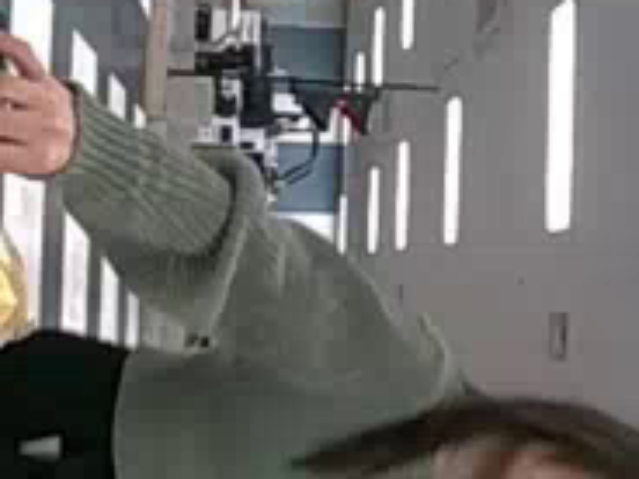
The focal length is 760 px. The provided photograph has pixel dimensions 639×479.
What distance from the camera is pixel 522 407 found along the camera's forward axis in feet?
3.098

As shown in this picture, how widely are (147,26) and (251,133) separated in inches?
156.14

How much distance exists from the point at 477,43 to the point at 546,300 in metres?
2.580

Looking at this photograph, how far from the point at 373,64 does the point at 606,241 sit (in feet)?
20.762

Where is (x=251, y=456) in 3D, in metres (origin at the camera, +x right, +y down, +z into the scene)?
(-0.082, 0.258, 0.887)

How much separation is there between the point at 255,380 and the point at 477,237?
17.048ft

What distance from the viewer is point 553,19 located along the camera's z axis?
14.868ft

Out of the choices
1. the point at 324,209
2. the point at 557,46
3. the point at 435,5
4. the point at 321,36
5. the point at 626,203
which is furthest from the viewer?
the point at 324,209

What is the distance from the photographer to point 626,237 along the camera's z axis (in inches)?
138.68

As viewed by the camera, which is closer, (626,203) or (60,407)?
(60,407)

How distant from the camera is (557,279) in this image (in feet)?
14.157

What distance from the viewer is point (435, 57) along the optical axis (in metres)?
7.565

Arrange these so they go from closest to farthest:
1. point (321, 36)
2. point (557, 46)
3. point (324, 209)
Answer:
1. point (557, 46)
2. point (321, 36)
3. point (324, 209)

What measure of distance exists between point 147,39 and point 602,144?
388.7cm

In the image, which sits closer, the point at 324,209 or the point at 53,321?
the point at 53,321

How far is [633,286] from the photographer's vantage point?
134.97 inches

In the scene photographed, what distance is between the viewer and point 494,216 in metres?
5.464

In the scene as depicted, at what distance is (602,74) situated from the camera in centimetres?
385.3

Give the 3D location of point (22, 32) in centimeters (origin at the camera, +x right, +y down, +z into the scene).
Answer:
(-126.7, -88.2, 313.3)

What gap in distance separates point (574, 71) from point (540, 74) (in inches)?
20.64

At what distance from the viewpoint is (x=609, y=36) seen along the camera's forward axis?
149.19 inches

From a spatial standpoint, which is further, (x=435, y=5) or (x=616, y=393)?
(x=435, y=5)

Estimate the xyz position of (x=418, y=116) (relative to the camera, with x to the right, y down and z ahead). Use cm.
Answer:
(103.4, -131.0, 813.5)
